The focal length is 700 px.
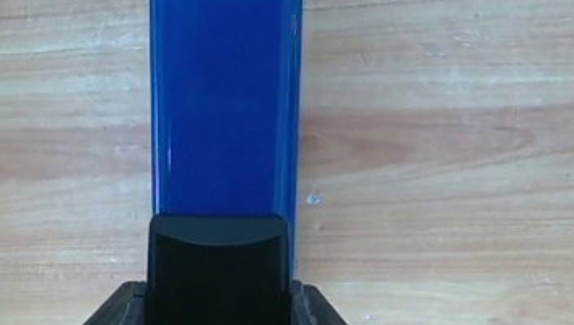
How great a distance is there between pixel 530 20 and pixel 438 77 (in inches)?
0.89

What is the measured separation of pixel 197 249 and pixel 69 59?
67mm

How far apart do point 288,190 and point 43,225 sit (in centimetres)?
8.1

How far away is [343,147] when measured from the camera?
0.172 meters

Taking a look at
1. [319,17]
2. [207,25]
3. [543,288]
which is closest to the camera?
[207,25]

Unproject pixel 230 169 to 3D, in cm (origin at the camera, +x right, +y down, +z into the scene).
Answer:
(-1.1, 0.2, 13.1)

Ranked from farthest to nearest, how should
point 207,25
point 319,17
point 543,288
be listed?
point 543,288 → point 319,17 → point 207,25

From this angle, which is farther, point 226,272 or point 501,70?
point 501,70

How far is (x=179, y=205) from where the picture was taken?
132 mm

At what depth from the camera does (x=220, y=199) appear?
0.132 meters

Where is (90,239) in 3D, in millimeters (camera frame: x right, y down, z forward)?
(-53, 21, 182)

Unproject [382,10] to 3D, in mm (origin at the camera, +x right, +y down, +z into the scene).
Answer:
(21, -34, 162)

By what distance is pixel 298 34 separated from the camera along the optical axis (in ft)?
0.427

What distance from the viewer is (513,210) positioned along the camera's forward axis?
177 mm

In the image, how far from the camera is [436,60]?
16.5 cm

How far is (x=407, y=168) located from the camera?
6.84 inches

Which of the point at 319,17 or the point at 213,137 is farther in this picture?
the point at 319,17

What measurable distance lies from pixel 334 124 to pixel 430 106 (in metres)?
0.022

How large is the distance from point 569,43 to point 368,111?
0.046 meters

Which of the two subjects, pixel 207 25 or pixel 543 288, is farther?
pixel 543 288

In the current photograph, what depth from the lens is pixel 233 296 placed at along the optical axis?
0.129 metres

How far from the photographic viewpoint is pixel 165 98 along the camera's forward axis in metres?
0.128
